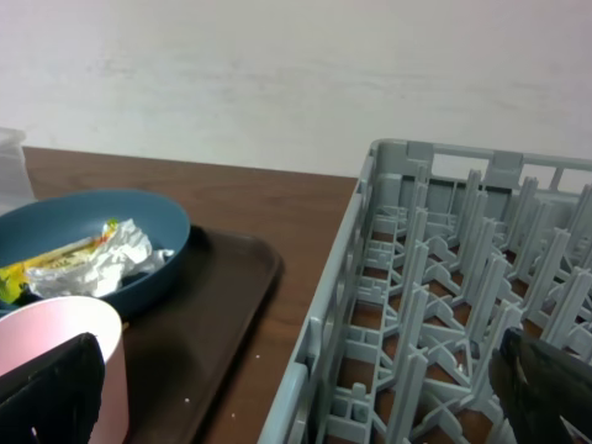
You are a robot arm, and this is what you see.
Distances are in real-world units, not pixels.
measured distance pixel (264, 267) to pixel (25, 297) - 8.3 inches.
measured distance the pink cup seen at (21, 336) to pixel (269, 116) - 17.4 inches.
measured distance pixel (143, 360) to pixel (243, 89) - 16.0 inches.
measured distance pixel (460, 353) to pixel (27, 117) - 29.2 inches.
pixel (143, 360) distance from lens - 11.9 inches.
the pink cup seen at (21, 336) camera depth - 8.8 inches.
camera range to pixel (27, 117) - 26.4 inches.
